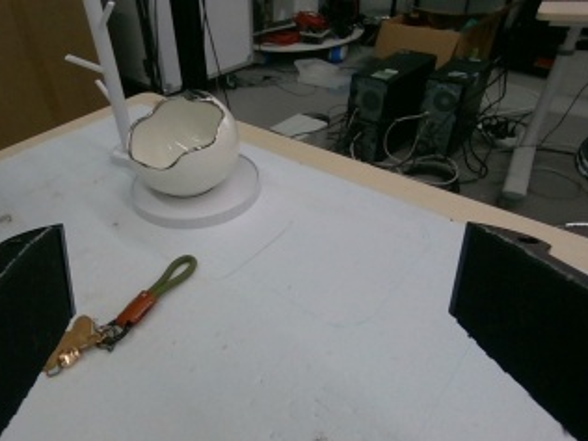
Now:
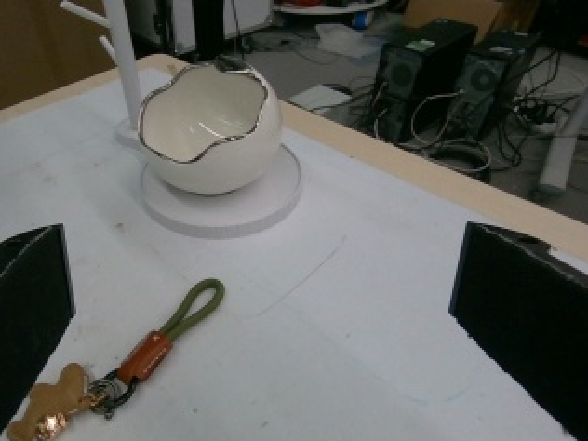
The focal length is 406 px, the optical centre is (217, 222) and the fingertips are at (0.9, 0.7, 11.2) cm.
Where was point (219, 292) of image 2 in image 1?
[193, 264]
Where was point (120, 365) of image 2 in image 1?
[117, 316]
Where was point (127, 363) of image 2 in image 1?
[123, 313]
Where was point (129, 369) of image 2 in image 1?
[124, 316]
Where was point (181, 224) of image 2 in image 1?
[163, 219]
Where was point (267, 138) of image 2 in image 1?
[226, 148]
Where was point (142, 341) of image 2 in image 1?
[134, 298]
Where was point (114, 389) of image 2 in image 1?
[113, 332]
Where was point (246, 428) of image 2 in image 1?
[211, 351]
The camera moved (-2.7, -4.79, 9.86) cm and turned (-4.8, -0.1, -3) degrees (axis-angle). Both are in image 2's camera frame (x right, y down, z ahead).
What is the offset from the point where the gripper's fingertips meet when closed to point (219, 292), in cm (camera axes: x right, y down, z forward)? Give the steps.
Same point in image 1: (193, 264)
Lens distortion: small
Corrected for the turn = (193, 264) rotated by (4.8, 0.1, 3) degrees = (193, 229)
Parallax in y = 229 - 292 = -63 px
Pixels from centre = 229 - 222 = 7 px
Depth = (focal length * move down - pixels from centre * move ahead) / parallax = (406 * (-4.79) - 7 * 9.86) / (-63) = (-1944.74 - 69.02) / (-63) = -2013.76 / (-63) = 32.0 cm
Right of the camera = (x - centre x) * depth / focal length = (219 - 217) * 32.0 / 406 = 0.2 cm
Down from the camera = (y - centre y) * depth / focal length = (292 - 222) * 32.0 / 406 = 5.5 cm
Offset = (right, down, depth) - fingertips = (0.2, 5.5, 32.0) - (0.9, 0.7, 11.2) = (-0.7, 4.8, 20.8) cm
Between the fingers? no
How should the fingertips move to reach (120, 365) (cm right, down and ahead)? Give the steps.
Same point in image 1: (117, 316)
Lens distortion: small
Corrected for the turn = (117, 316) rotated by (4.8, 0.1, 3) degrees = (115, 276)
Parallax in y = 276 - 365 = -89 px
Pixels from centre = 276 - 222 = 54 px
Depth = (focal length * move down - pixels from centre * move ahead) / parallax = (406 * (-4.79) - 54 * 9.86) / (-89) = (-1944.74 - 532.44) / (-89) = -2477.18 / (-89) = 27.8 cm
Right of the camera = (x - centre x) * depth / focal length = (120 - 217) * 27.8 / 406 = -6.6 cm
Down from the camera = (y - centre y) * depth / focal length = (365 - 222) * 27.8 / 406 = 9.8 cm
Offset = (right, down, depth) - fingertips = (-6.6, 9.8, 27.8) - (0.9, 0.7, 11.2) = (-7.5, 9.1, 16.6) cm
Between the fingers? no
